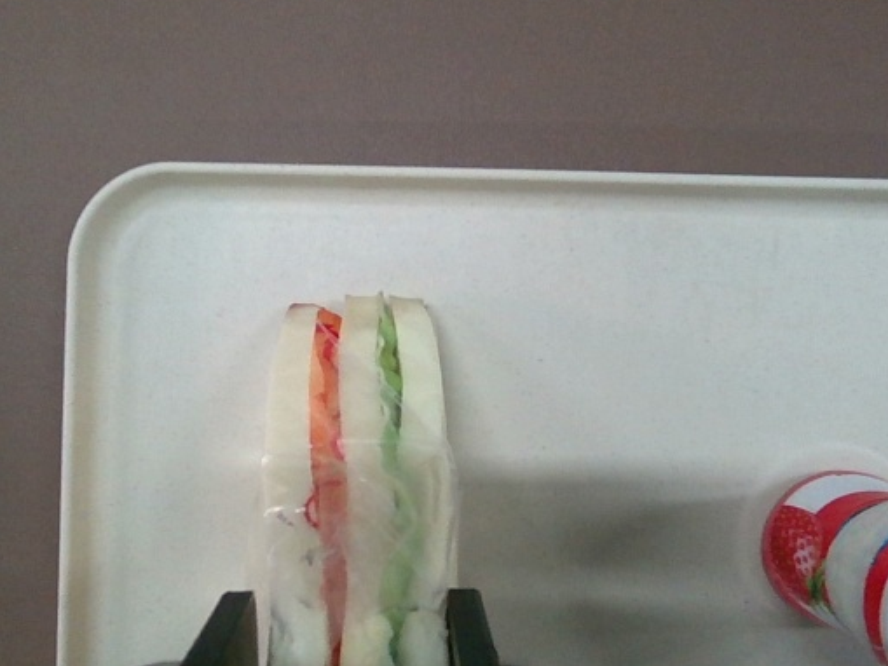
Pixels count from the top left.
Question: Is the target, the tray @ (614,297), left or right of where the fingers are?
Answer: Right

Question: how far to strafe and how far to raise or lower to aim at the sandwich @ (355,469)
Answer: Right 0.4 centimeters, up 3.4 centimeters

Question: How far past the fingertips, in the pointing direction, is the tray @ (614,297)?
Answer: ~7.0 centimeters

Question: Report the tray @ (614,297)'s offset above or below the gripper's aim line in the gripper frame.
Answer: Up 6.7 centimeters

